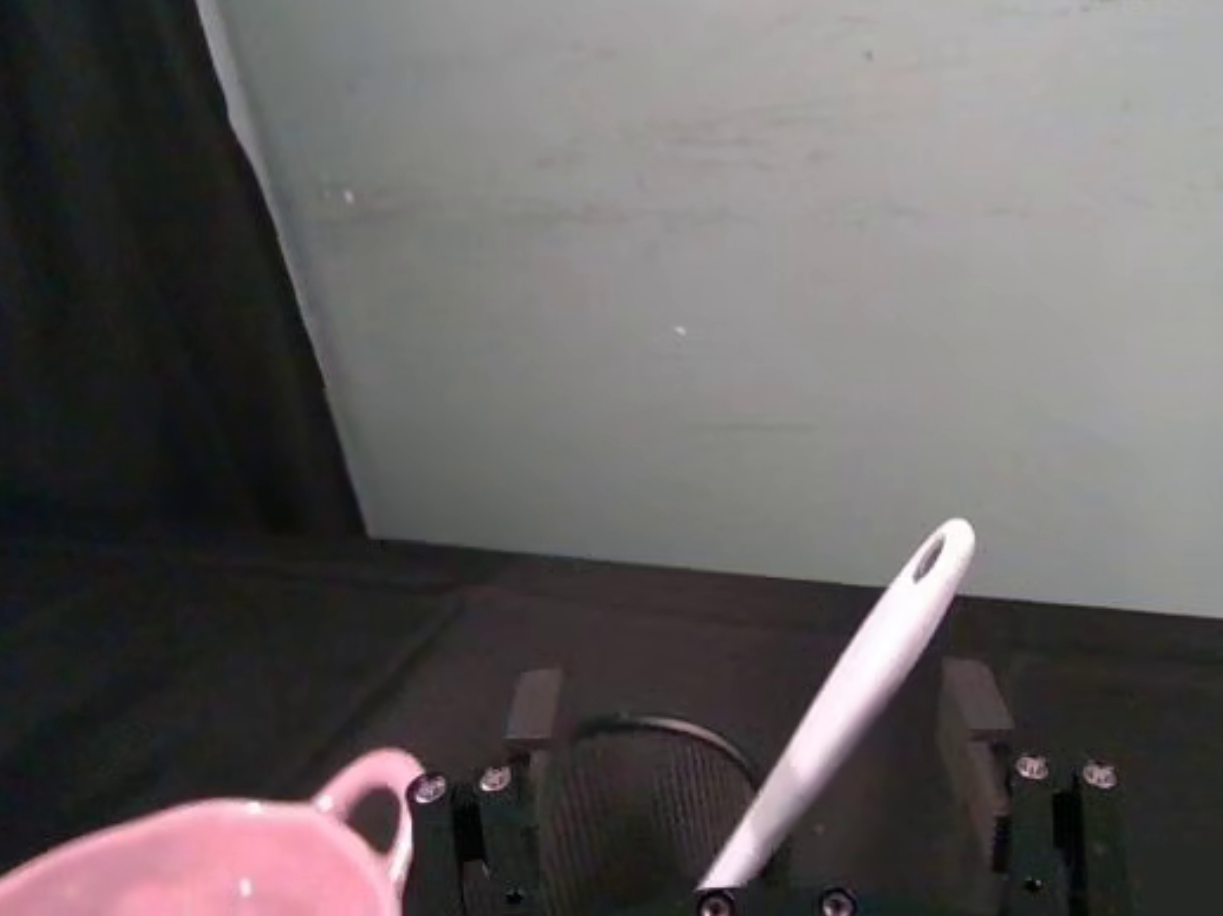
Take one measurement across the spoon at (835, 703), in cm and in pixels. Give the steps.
True span ~ 1.3 cm
Endpoints: (818, 692), (869, 726)
Span in the image = sqrt((869 - 818)**2 + (726 - 692)**2) = 61 px
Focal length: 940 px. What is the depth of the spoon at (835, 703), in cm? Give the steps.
Depth = focal length * true span / span in the image = 940 * 1.3 / 61 = 20.0 cm
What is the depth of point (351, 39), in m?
0.826
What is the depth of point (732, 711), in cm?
40.5
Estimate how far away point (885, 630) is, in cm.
19.0
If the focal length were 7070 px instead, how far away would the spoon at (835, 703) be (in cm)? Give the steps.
Depth = focal length * true span / span in the image = 7070 * 1.3 / 61 = 150.7 cm
